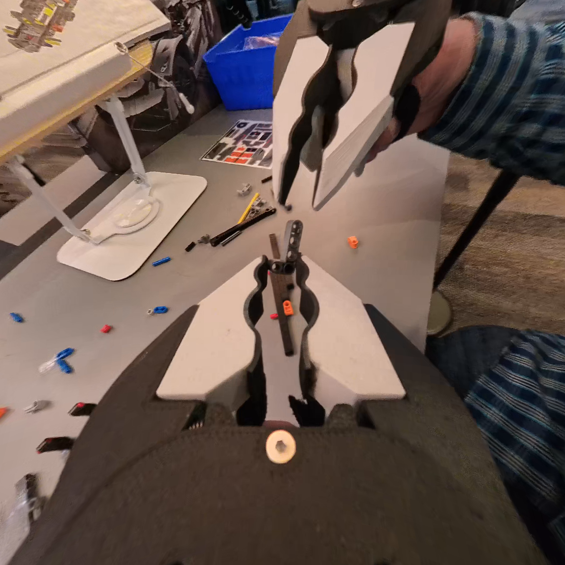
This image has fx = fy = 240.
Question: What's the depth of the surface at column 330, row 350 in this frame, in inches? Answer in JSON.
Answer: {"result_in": 3.0}

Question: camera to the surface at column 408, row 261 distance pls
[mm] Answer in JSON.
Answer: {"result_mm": 259}

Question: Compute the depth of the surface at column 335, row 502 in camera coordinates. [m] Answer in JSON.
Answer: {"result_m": 0.042}

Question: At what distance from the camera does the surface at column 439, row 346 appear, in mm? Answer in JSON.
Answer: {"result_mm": 246}

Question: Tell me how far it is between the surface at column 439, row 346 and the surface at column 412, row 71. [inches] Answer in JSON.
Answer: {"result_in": 9.3}

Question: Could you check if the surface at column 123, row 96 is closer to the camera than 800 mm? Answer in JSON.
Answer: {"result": true}

